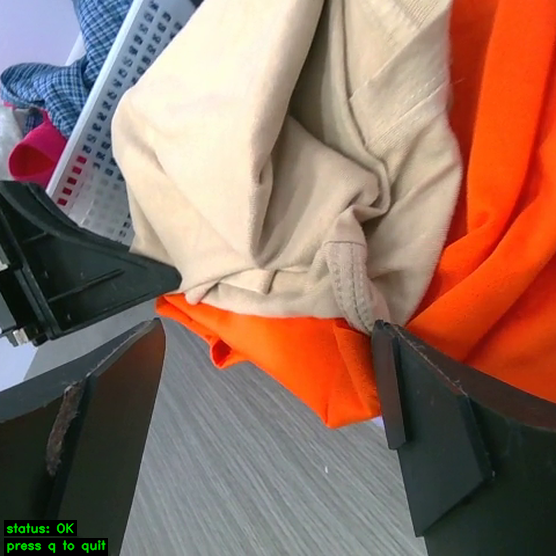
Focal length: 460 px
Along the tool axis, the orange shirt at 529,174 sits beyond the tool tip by 28 mm.
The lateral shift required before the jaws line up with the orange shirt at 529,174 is 79 mm to the right.
